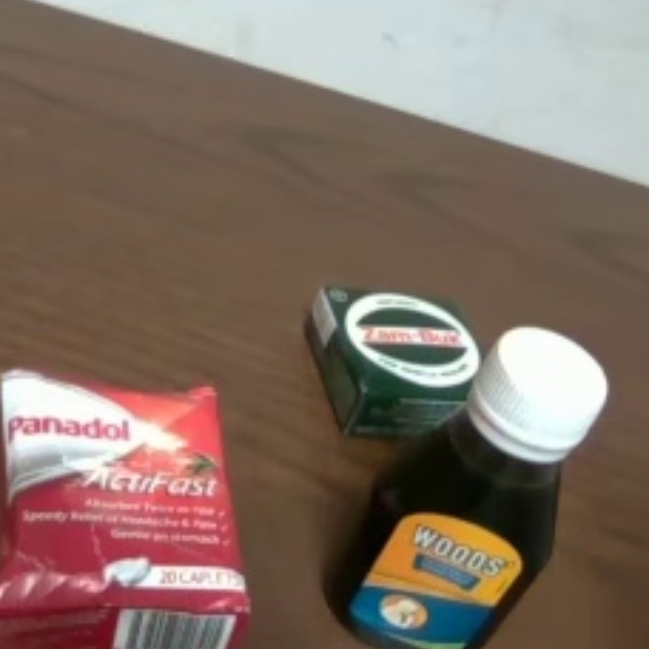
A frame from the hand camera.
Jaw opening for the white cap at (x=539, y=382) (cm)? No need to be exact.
3 cm
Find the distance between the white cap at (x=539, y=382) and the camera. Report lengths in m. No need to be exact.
0.22 m
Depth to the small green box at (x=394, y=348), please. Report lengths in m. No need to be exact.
0.36 m
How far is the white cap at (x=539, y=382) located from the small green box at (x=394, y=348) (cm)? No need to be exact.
14 cm
